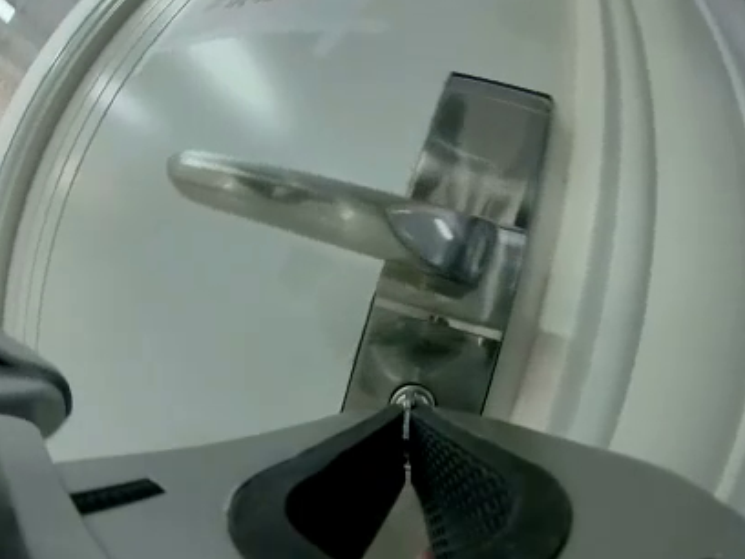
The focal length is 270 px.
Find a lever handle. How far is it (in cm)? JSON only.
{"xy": [448, 243], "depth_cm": 8.1}
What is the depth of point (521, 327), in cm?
13.3
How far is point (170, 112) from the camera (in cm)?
18.6
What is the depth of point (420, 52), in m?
0.166
